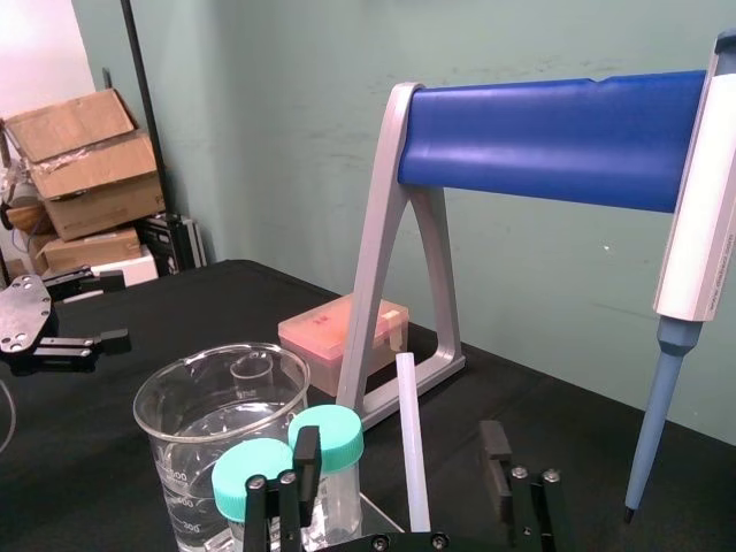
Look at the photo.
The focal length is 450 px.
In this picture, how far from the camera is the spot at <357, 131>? 957 mm
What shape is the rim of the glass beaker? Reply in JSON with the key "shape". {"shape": "round"}
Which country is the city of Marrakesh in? Morocco
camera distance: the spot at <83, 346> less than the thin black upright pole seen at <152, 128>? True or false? true
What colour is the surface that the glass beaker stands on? Black
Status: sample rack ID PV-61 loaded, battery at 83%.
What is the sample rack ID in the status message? PV-61
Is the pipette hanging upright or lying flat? Roughly upright, tip down
